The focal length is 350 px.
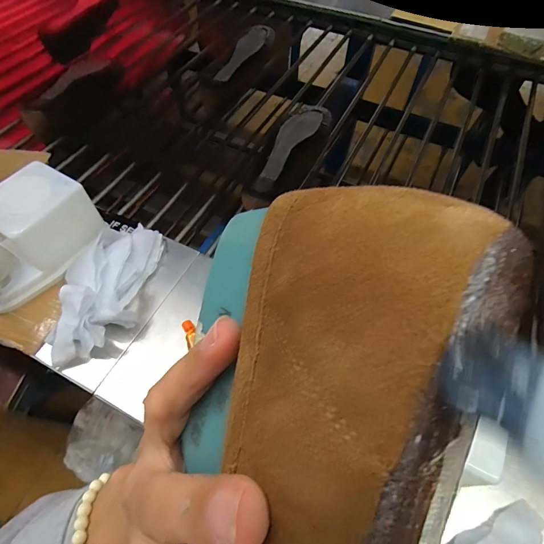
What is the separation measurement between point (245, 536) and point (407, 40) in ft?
3.970

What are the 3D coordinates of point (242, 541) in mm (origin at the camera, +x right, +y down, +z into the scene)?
(-6, 53, 69)

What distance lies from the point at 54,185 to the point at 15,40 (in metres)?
0.879

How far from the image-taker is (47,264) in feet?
1.581

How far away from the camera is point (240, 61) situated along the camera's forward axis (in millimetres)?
796

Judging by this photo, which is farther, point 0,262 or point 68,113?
point 68,113

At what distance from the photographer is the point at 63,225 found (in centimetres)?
47.1

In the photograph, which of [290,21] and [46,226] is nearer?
[46,226]

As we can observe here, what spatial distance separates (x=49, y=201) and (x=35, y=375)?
0.402m

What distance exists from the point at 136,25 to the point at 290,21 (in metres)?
0.480

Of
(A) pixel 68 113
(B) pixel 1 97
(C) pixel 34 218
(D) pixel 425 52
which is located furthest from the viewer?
(D) pixel 425 52

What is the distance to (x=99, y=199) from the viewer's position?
679mm

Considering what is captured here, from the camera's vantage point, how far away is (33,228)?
0.440m

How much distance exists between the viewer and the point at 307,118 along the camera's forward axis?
697 mm

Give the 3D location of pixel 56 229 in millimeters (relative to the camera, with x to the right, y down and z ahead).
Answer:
(-287, -57, 467)

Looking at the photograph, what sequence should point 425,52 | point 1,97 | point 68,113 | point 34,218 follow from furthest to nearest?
point 425,52
point 1,97
point 68,113
point 34,218

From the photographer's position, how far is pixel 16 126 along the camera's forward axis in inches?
31.83

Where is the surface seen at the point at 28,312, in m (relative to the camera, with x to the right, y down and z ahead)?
(-0.337, 0.056, 0.484)

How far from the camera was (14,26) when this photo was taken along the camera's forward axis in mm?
1001

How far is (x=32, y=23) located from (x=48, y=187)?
957 millimetres

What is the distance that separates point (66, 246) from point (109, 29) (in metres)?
0.875

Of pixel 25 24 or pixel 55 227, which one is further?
pixel 25 24

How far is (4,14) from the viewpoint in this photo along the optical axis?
1.016 metres
